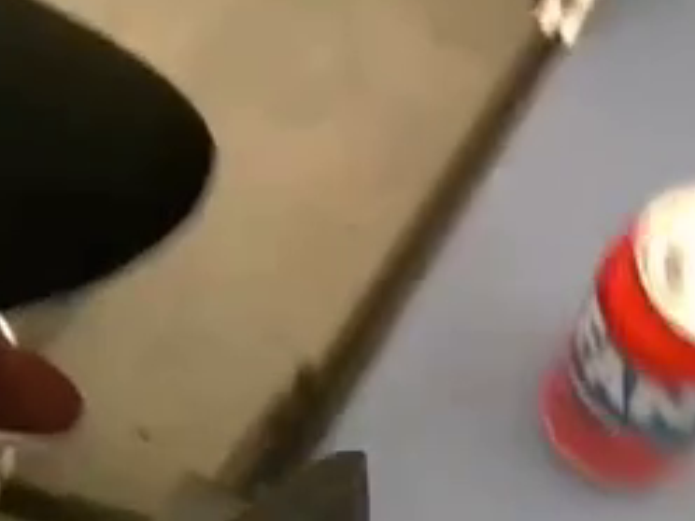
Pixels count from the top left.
How far is pixel <26, 133> from where the picture was taken in cm? Leave out the unit. -> 64.1
Estimate how far from the lens pixel <553, 323> is. In cm, please. Leave out the unit. -> 38.0
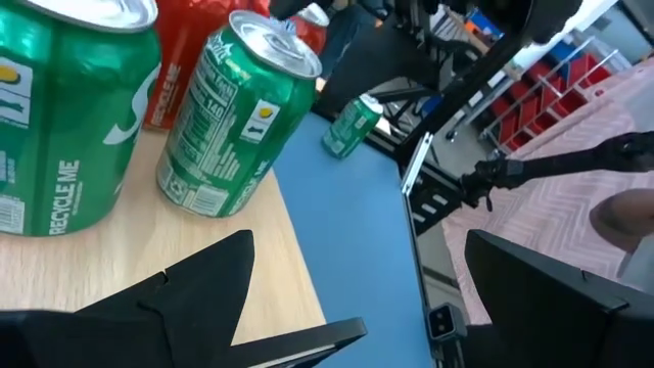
How far is pixel <437, 76> from where the picture was taken in cm? Leave out the unit. -> 25.1
Estimate how far from the lens pixel <217, 149> is. In cm, please. Leave out the unit. -> 19.0
